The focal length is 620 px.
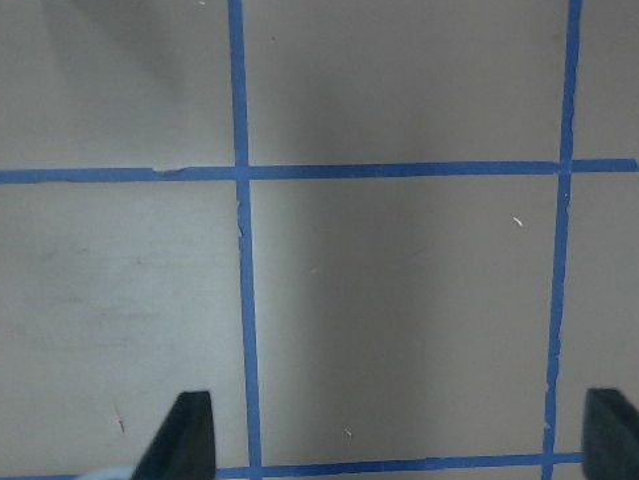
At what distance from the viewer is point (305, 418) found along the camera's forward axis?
486mm

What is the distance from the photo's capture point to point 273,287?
46.7cm

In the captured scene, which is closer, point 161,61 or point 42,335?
point 161,61

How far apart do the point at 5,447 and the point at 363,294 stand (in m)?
0.302

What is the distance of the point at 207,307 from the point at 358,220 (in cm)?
13.1

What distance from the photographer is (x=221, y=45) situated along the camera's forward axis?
43.6cm

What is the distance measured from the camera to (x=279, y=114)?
0.444m

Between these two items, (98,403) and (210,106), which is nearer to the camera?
(210,106)

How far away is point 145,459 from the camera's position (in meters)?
0.113

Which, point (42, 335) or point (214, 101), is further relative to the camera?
point (42, 335)

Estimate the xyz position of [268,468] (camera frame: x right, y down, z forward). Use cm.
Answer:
(-4.1, 18.3, 49.4)

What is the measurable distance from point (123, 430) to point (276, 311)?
0.153 metres

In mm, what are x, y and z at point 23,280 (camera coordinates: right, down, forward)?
(-217, 30, 465)

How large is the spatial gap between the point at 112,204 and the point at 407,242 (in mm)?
216

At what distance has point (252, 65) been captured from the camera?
1.438 feet

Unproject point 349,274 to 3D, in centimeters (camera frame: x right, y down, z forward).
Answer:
(2.3, 2.6, 46.5)

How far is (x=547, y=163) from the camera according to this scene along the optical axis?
0.451m

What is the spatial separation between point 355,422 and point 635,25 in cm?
36.2

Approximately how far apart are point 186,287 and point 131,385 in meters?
0.090

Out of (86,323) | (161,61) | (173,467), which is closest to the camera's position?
(173,467)

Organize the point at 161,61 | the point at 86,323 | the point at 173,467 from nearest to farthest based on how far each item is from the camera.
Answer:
1. the point at 173,467
2. the point at 161,61
3. the point at 86,323

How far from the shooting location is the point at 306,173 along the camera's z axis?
45.2 cm

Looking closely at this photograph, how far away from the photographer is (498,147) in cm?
44.9
